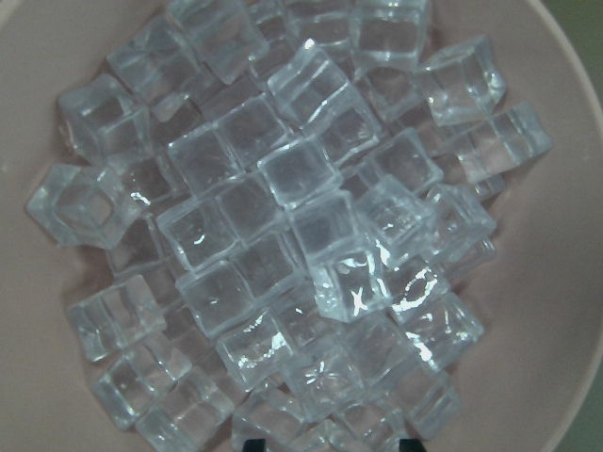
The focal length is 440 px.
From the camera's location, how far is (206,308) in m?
0.16

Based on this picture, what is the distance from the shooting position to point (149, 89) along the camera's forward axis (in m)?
0.14

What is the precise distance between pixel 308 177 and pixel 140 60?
0.221 feet

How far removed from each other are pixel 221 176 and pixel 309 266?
4.6 cm

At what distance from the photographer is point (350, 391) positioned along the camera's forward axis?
16.8cm

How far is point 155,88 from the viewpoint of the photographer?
0.475 ft

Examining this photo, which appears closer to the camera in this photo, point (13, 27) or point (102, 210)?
point (13, 27)

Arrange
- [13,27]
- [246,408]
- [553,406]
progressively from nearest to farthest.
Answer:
[13,27] < [553,406] < [246,408]

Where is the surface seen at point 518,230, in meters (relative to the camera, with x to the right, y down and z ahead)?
(0.087, 0.001, 0.177)

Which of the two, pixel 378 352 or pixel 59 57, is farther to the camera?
pixel 378 352

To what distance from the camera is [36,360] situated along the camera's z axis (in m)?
0.15

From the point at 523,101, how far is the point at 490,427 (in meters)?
0.12

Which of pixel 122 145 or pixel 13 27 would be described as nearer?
pixel 13 27

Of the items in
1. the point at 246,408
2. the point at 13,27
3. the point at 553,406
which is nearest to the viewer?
the point at 13,27

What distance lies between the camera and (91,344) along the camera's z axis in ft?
0.50

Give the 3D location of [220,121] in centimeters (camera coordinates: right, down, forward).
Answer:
(-2.9, -3.8, 15.7)

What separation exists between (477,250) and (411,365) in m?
0.06

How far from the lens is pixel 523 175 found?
0.17m

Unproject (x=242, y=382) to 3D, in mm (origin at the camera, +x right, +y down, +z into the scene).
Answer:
(-22, 58, 165)

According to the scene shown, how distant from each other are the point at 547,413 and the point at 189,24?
0.17 m

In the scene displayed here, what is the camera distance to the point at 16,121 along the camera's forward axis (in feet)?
0.42

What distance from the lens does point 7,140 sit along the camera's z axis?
0.13 meters
